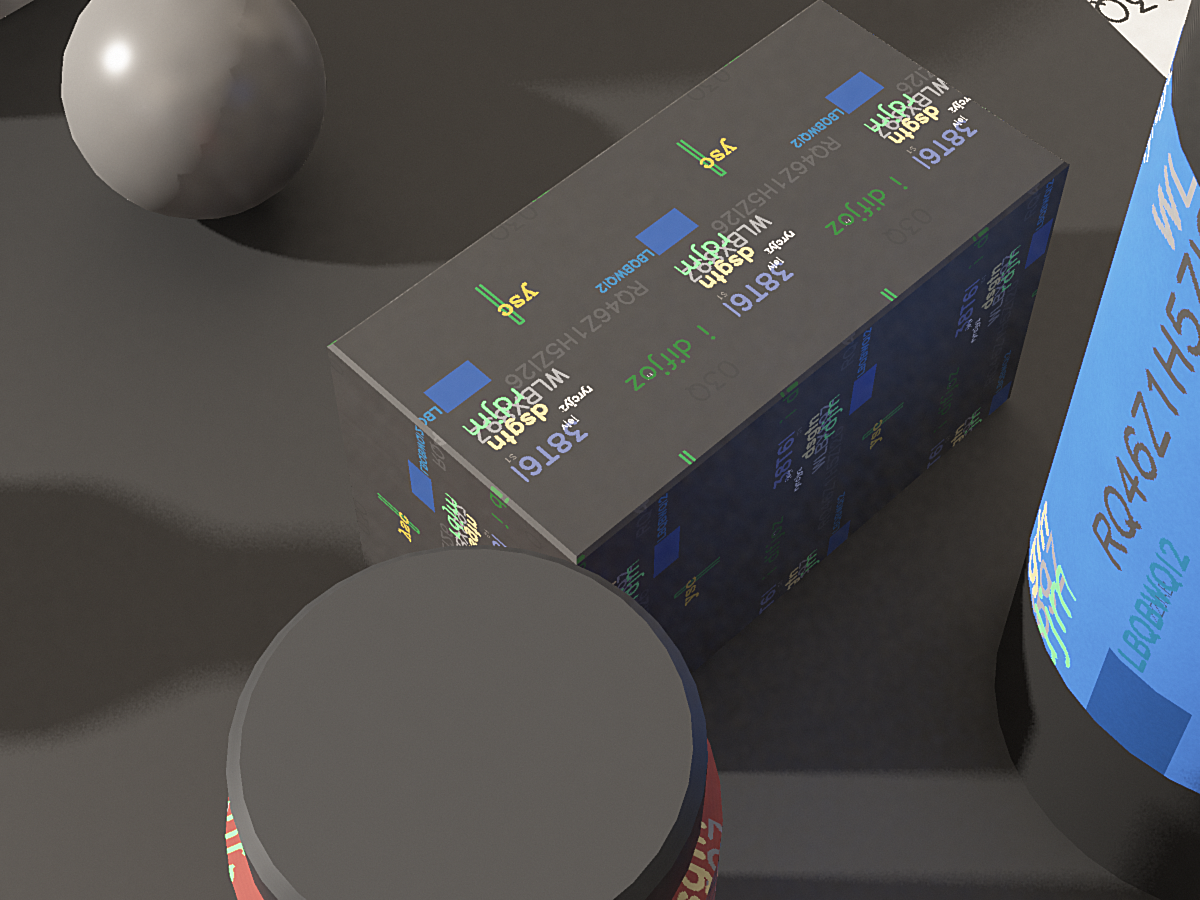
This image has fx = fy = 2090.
### From the surface at [378, 570], how far is the surface at [588, 869], in cm? Leave out the unit.
5

### How far is the surface at [568, 321] from me, looking through this camera, in cm? Leave out the unit.
36

### Order the ball located at [194, 100] and the box located at [712, 334] by distance to the camera: which is closest?
box

### Which is nearer to the camera, would you say: the surface at [529, 205] or the surface at [378, 570]?
surface at [378, 570]

### From the camera, how far is the surface at [588, 869], in cm? Leave out the unit.
26

### farther from camera: the surface at [760, 263] or the surface at [1173, 321]?
surface at [760, 263]

### How far into the scene is the surface at [869, 167], counting from the camera, in cm? Leave out the unit.
38

### Calculate the distance from the ball located at [194, 100] to the box located at [712, 334]. Report lengths in cm. Leave out the unit.
13

